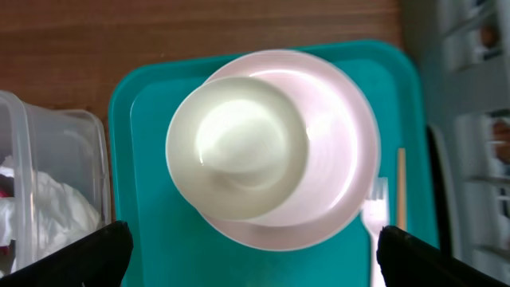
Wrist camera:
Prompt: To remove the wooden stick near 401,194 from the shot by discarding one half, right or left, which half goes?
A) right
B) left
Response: A)

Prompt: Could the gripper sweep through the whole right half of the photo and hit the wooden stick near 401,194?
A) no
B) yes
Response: B)

